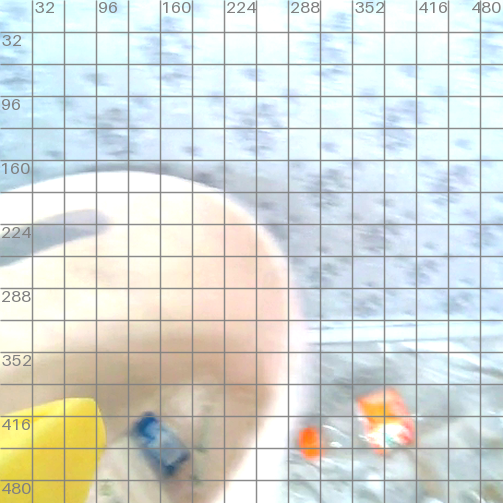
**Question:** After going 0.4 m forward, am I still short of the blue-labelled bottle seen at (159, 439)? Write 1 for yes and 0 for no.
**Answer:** 0

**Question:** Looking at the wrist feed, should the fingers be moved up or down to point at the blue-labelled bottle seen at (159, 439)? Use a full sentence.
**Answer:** Per the wrist feed, pointing the jaws at the blue-labelled bottle seen at (159, 439) needs a move down.

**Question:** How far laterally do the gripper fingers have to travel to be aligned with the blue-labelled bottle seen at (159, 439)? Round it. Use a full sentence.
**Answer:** Seen from the wrist camera, the blue-labelled bottle seen at (159, 439) is offset from the fingertips by 0.15 m left.

